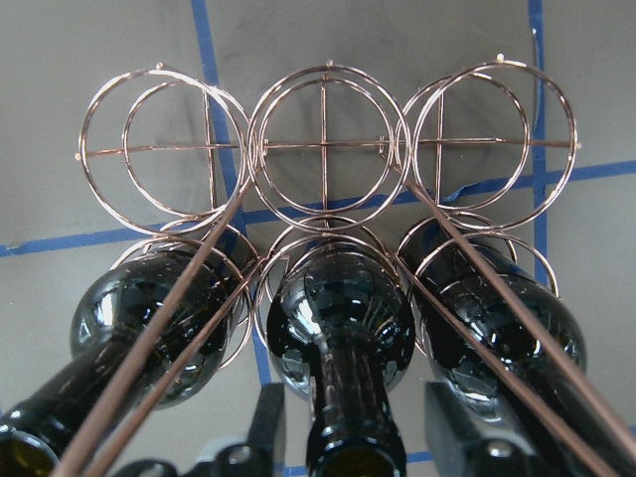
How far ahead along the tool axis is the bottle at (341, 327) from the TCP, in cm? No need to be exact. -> about 5 centimeters
